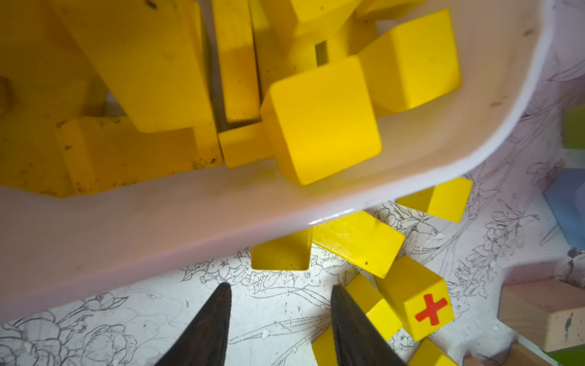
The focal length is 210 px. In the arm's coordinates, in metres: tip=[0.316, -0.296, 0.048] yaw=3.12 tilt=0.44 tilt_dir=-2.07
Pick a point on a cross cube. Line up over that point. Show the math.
Cross cube: at (424, 304)
Going straight down, the gripper lands at: (270, 259)
Gap right in the picture ≈ 0.085 m
Gap up in the picture ≈ -0.020 m
Picture right, in the arm's axes = (cos(yaw), sin(yaw)) = (cos(3.12), sin(3.12)) = (-1.000, 0.022)
Picture up, in the arm's axes = (-sin(yaw), cos(yaw)) = (-0.022, -1.000)
Move = gap right · picture right + gap up · picture up = 0.085 · (-1.000, 0.022) + (-0.020) · (-0.022, -1.000) = (-0.085, 0.022) m
New position = tip + move = (0.316, -0.296) + (-0.085, 0.022) = (0.231, -0.274) m
Length of the move = √((-0.085)² + 0.022²) = 0.088 m
Lined up before moving (within 0.02 m)? 0.088 ≥ 0.02, so no
